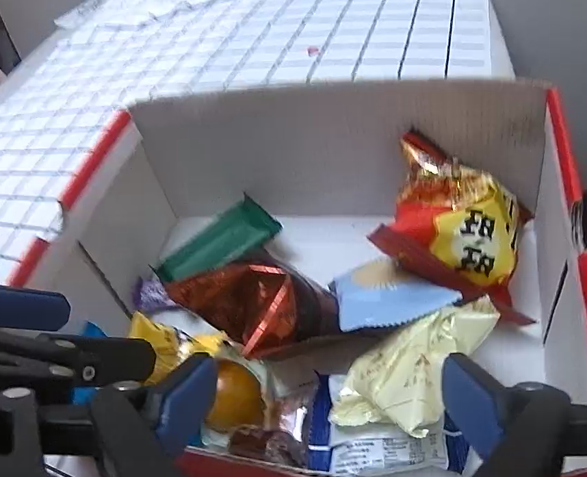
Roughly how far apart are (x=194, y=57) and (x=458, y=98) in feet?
1.422

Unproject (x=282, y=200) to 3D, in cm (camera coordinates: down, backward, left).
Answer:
(-2.7, -36.7, 0.8)

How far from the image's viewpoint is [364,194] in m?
0.345

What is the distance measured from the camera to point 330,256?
13.52 inches

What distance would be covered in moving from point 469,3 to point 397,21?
104 millimetres

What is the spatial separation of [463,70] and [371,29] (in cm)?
15.0

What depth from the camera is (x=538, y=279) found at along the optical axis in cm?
29.0

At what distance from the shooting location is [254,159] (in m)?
0.345

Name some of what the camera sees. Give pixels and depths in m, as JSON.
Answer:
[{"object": "light blue pack", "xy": [382, 301], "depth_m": 0.255}, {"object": "green bar", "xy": [219, 239], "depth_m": 0.343}, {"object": "cream pack", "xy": [410, 365], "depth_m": 0.216}, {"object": "orange chip bag", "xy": [458, 223], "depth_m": 0.255}, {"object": "red foil pack", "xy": [259, 297], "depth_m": 0.267}, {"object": "checked cloth", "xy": [272, 30], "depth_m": 0.620}]

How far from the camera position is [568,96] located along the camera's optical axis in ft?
2.543

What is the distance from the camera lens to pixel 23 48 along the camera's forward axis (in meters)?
1.311

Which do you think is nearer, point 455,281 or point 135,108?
point 455,281

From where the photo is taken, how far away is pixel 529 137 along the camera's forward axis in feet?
0.907

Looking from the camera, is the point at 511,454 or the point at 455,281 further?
the point at 455,281

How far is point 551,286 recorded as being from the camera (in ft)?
0.802

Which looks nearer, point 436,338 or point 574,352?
point 574,352

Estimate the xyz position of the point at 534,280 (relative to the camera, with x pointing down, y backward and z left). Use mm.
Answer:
(26, -294, -151)

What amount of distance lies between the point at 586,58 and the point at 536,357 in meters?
0.683
